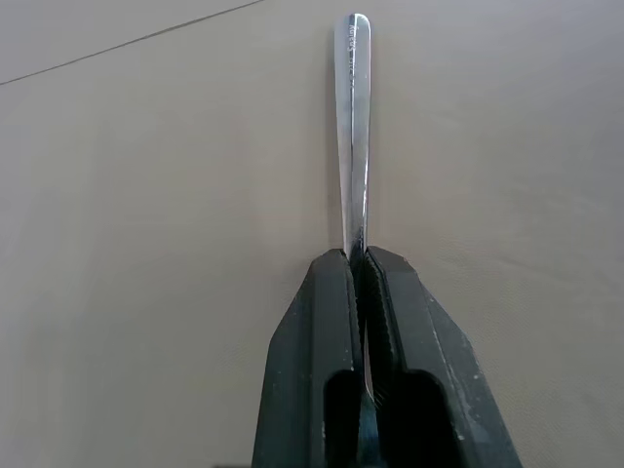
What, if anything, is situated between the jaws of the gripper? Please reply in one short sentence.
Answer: A slender, silver-coloured metal object is between the jaws.
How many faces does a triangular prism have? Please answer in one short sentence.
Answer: A triangular prism has five faces.
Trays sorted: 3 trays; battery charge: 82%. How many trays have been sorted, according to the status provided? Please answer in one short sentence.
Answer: According to the status, 3 trays have been sorted.
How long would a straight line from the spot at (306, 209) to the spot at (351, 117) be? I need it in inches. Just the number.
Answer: 1.2
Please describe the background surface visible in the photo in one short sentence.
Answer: The background is a plain, pale beige-grey surface with a thin dark line across one corner.
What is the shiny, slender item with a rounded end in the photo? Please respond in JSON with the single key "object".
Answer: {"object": "metal utensil handle"}
